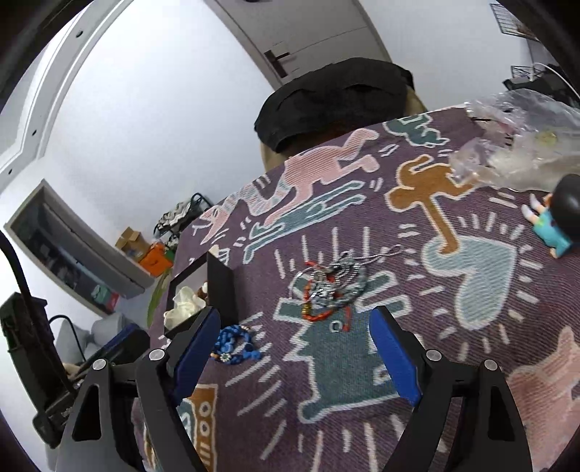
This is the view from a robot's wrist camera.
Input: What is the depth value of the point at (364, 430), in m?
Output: 0.139m
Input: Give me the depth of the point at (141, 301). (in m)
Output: 2.351m
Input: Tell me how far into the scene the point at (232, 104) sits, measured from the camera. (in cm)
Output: 131.8cm
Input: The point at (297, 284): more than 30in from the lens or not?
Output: no
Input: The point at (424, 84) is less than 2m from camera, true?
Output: yes
